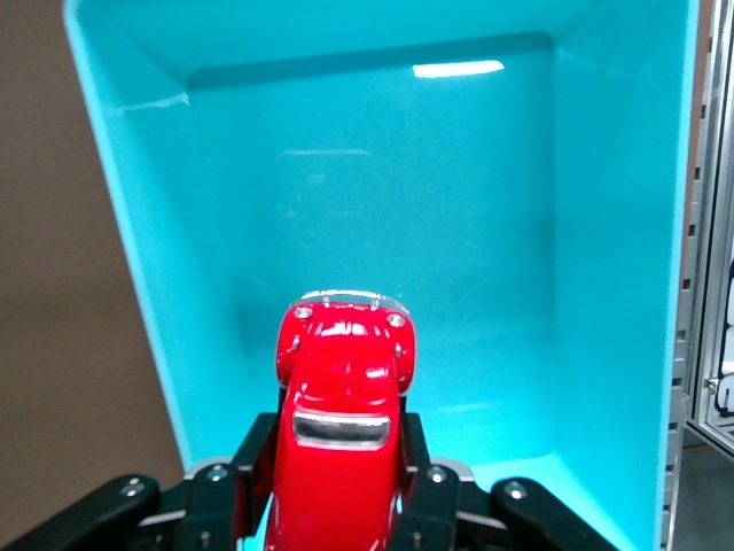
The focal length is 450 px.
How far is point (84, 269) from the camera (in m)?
0.289
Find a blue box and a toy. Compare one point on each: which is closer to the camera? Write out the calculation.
Blue box: at (467, 160), depth ≈ 27.4 cm
Toy: at (345, 356), depth ≈ 14.5 cm
Comparison: 14.5 < 27.4
Closer: toy
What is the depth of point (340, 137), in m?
0.266
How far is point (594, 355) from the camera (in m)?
0.265
